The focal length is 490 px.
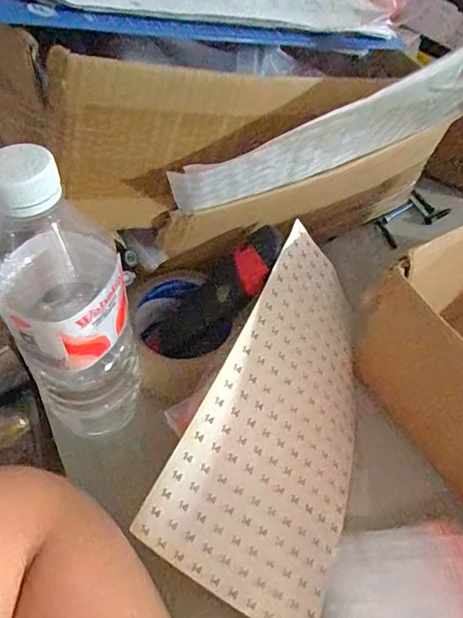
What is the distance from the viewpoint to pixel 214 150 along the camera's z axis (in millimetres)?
313

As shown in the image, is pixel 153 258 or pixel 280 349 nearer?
pixel 280 349

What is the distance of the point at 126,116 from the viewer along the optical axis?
0.867 feet

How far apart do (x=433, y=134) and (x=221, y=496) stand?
13.60 inches

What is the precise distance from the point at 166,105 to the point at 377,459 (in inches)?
10.97

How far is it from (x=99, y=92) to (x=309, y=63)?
0.166 meters

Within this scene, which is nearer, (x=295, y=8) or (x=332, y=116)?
(x=332, y=116)

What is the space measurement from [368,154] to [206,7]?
17.2cm

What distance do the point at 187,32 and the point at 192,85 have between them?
0.127 ft

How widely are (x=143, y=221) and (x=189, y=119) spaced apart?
8.5 cm

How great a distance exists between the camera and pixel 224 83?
27.5 centimetres

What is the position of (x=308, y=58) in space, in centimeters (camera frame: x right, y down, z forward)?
(5.4, -17.7, 33.4)

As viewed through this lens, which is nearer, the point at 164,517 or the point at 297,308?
the point at 164,517

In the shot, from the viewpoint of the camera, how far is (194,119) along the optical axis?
284 millimetres

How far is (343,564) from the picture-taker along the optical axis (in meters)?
0.315

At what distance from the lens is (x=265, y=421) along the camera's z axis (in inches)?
12.33

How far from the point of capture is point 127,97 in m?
0.256

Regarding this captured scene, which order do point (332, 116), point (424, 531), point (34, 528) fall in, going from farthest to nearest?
point (424, 531) → point (332, 116) → point (34, 528)

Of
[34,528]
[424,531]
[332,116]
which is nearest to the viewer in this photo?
[34,528]

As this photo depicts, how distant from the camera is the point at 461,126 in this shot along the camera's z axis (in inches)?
18.21

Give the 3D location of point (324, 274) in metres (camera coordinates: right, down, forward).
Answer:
(0.072, -0.028, 0.383)

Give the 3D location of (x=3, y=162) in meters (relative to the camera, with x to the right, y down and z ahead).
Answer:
(-0.100, -0.064, 0.202)

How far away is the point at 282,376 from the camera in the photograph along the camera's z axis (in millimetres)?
327
